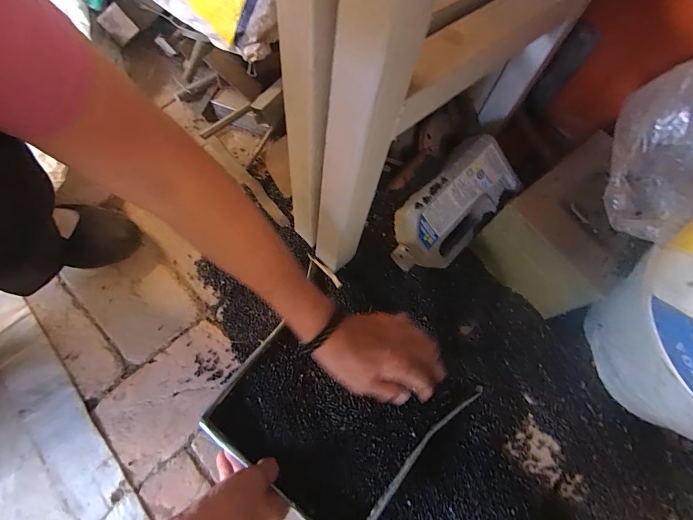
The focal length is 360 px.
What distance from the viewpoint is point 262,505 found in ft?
1.094

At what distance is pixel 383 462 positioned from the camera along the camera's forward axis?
39.8 cm

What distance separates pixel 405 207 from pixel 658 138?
28.0cm

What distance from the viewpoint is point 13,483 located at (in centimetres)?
39.8

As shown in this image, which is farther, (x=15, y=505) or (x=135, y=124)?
(x=15, y=505)

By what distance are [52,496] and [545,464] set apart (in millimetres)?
572

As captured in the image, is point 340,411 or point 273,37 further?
point 273,37

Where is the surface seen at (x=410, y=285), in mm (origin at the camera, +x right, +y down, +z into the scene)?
(90, 36, 501)

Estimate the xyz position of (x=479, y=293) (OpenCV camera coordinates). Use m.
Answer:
(0.191, 0.049, 0.513)

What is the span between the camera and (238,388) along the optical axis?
0.413 meters

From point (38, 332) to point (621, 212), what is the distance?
0.724 meters

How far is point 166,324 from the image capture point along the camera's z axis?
1.573ft

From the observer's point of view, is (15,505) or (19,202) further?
(19,202)

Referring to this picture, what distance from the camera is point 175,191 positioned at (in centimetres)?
29.0

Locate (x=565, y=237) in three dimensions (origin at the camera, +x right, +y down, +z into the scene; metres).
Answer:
(0.268, -0.028, 0.438)

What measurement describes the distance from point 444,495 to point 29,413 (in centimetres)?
50.1

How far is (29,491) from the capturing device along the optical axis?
39.7cm

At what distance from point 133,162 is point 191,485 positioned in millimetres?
363

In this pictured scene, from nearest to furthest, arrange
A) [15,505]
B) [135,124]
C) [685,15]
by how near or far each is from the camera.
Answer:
1. [135,124]
2. [15,505]
3. [685,15]

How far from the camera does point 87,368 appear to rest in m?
0.454

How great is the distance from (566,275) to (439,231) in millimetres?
160

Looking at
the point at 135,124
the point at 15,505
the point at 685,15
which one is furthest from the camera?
the point at 685,15

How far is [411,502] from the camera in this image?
0.418m
